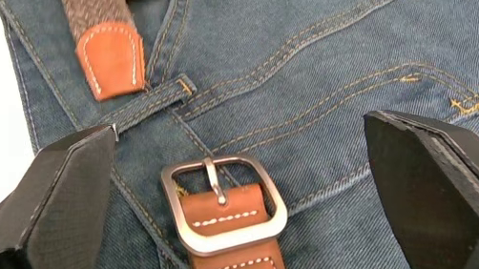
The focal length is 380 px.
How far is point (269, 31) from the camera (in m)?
0.211
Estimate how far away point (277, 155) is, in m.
0.160
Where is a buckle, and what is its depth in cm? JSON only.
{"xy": [204, 246], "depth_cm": 11.8}
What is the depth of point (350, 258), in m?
0.134
